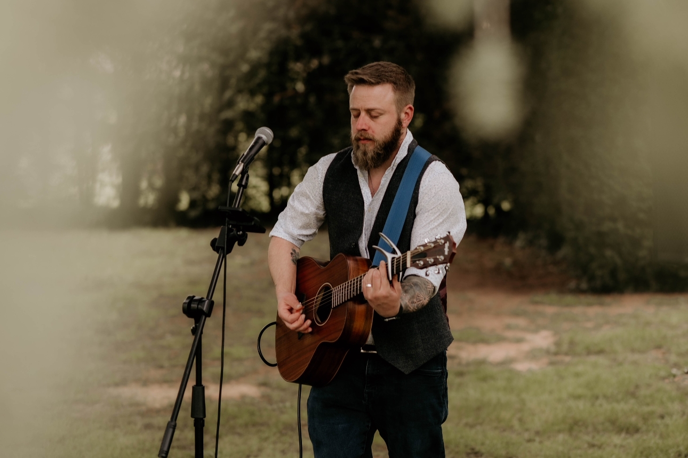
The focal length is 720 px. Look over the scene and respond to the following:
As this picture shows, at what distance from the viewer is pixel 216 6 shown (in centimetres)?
1114

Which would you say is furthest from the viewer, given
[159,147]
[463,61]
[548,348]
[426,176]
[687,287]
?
[159,147]

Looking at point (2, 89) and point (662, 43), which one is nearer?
point (662, 43)

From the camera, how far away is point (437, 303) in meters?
2.71

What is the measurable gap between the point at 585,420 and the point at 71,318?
5557 mm

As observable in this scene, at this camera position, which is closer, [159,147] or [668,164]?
[668,164]

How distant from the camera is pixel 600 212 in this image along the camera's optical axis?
7.79 m

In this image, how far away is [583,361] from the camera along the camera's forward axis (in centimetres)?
604

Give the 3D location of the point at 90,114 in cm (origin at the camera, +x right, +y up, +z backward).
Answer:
(-410, 185, -1171)

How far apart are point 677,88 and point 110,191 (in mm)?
9282

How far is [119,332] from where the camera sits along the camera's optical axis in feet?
25.1

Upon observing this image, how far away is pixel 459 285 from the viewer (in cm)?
927

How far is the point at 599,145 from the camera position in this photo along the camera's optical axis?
25.3ft

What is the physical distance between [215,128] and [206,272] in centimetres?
353

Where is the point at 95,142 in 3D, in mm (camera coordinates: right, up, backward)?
(-4142, 1434, -12047)

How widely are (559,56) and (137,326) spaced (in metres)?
5.52

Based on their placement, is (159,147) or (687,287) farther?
(159,147)

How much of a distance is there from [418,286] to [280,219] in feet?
2.81

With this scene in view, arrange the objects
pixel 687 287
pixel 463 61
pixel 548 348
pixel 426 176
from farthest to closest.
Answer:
1. pixel 463 61
2. pixel 687 287
3. pixel 548 348
4. pixel 426 176

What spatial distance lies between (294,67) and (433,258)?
10253 mm

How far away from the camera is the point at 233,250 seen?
34.1ft

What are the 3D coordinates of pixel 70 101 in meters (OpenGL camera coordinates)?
(-4.22, 1.96, -11.14)

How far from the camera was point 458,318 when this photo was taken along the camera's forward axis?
26.0 ft
